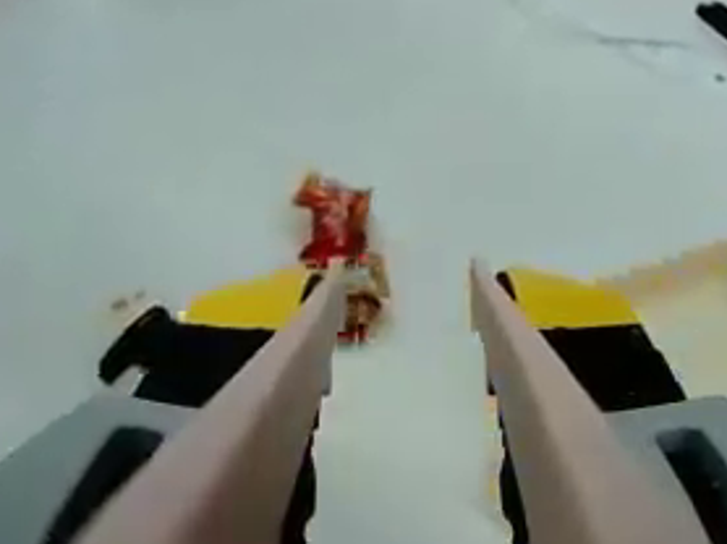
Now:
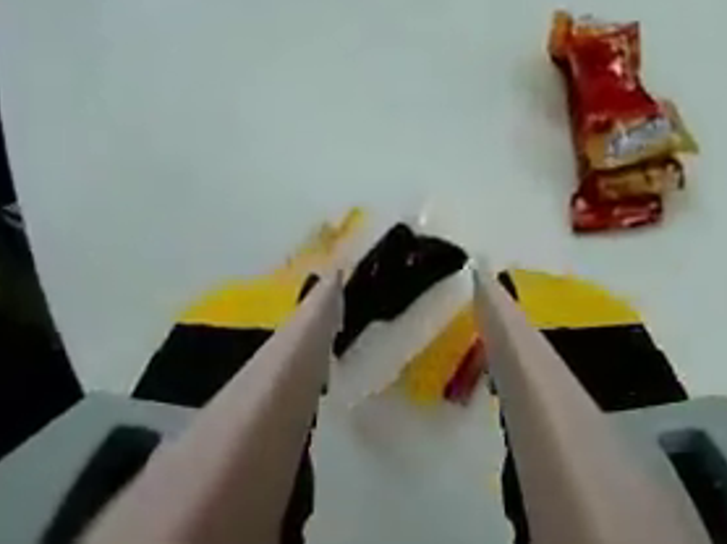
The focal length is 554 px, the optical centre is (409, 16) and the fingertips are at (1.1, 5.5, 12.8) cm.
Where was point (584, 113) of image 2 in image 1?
[310, 253]
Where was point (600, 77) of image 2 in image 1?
[323, 228]
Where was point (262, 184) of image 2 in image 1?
[87, 260]
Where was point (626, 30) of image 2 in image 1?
[359, 194]
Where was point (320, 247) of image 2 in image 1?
[114, 317]
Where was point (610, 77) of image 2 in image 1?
[326, 230]
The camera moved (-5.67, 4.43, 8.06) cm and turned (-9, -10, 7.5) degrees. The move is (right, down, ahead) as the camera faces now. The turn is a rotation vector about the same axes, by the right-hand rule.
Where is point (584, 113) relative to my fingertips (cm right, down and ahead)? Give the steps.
Match in image 1: (310, 253)
Lens distortion: too large to triangulate
Depth by eye ≈ 20.1 cm
Right of the camera ≈ 6.6 cm
Down from the camera ≈ 3.7 cm
Offset = (right, down, depth) − fingertips = (6.6, 3.7, 20.1) − (1.1, 5.5, 12.8) = (5.5, -1.8, 7.3) cm
Between the fingers? no
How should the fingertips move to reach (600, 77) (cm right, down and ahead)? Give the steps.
Match in image 1: (323, 228)
Lens distortion: too large to triangulate
Depth by eye ≈ 19.7 cm
Right of the camera ≈ 7.1 cm
Down from the camera ≈ 2.3 cm
Offset = (right, down, depth) − fingertips = (7.1, 2.3, 19.7) − (1.1, 5.5, 12.8) = (6.0, -3.2, 6.9) cm
Between the fingers? no
